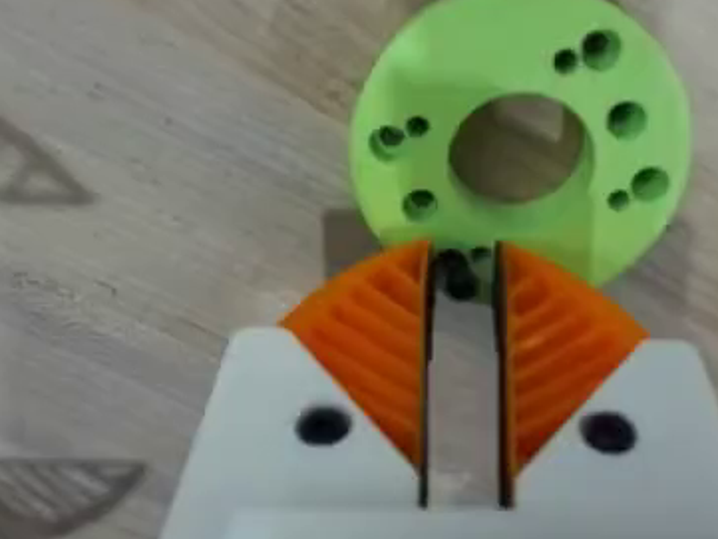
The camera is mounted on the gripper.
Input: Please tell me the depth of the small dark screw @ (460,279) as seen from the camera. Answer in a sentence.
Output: The camera is 21 cm from the small dark screw @ (460,279).
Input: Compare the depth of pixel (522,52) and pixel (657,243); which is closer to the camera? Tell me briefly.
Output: Pixel (522,52), by the look of it.
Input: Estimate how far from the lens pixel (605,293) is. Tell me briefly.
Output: About 22 cm.
